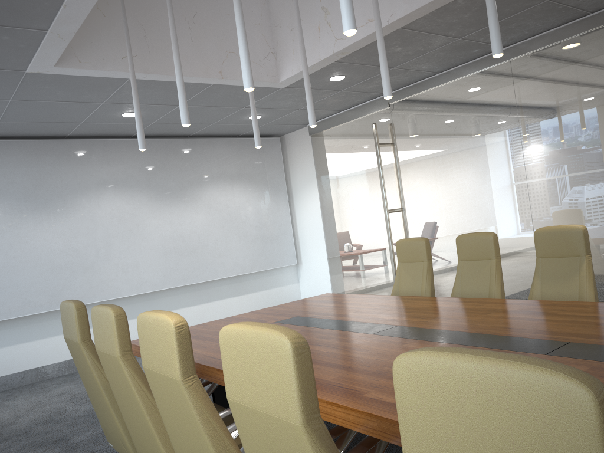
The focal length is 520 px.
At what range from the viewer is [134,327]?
27.4ft

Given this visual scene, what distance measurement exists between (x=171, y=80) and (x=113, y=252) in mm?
3353

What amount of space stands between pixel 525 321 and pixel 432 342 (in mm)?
694

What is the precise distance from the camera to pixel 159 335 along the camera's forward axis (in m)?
2.20

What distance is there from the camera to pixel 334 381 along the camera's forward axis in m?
2.63

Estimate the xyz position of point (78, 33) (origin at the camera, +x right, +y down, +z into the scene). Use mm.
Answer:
(-2171, -1878, 5086)

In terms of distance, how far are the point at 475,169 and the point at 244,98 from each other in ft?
10.6

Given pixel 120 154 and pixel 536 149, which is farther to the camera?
pixel 120 154

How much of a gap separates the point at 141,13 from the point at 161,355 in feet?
14.5

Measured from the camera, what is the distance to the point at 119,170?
8.21 m

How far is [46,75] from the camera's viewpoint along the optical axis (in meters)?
5.14

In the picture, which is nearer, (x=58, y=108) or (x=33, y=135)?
(x=58, y=108)

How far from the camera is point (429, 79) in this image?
7293 mm

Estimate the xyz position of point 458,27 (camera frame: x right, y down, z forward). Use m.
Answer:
(1.61, -2.05, 5.39)

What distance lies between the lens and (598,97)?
5.61 meters

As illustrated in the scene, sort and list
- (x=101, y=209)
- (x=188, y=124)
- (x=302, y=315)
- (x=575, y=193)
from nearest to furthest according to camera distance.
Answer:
(x=188, y=124) < (x=302, y=315) < (x=575, y=193) < (x=101, y=209)

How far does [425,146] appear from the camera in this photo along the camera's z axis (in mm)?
7506

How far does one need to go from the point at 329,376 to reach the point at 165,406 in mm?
844

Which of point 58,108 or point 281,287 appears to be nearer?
point 58,108

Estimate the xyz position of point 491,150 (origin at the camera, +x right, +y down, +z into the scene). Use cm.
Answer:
(242, -98, 669)

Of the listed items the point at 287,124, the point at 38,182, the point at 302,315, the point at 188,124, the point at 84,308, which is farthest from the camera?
the point at 287,124

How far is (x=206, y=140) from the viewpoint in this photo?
9167 millimetres

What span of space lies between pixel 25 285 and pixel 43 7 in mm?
4708
